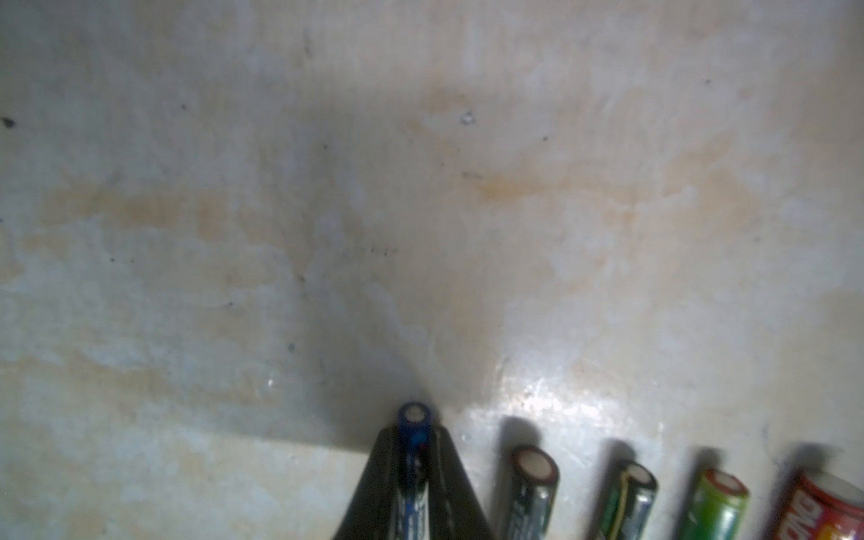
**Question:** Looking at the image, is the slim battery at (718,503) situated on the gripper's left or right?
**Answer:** Should be right.

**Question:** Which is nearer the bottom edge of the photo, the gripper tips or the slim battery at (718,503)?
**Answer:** The slim battery at (718,503) is closer to the bottom edge than the gripper tips.

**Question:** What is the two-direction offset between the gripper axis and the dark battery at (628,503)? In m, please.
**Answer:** Correction is 0.060 metres to the right and 0.008 metres down.

